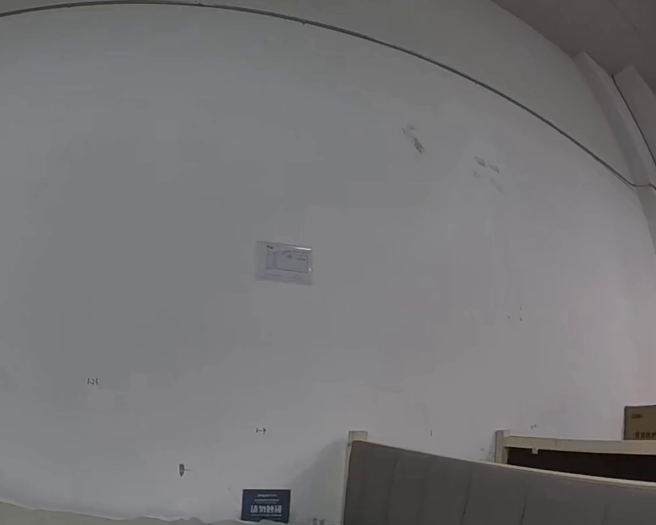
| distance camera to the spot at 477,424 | 62.7 in. |
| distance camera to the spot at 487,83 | 106.4 in. |
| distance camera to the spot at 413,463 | 33.7 in. |
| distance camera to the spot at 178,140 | 59.2 in. |
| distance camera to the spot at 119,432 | 40.0 in. |
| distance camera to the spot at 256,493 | 44.1 in. |
